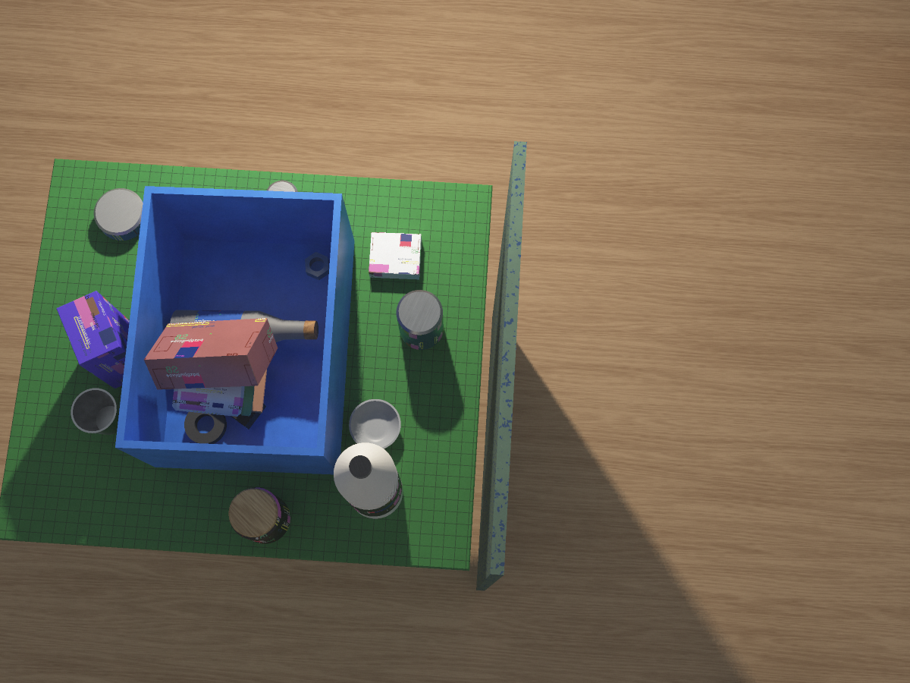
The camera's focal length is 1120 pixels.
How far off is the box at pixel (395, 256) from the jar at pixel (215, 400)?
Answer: Around 1.3 feet.
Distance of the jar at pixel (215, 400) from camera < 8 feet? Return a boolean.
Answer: True
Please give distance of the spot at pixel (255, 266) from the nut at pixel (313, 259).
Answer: I get 0.3 feet.
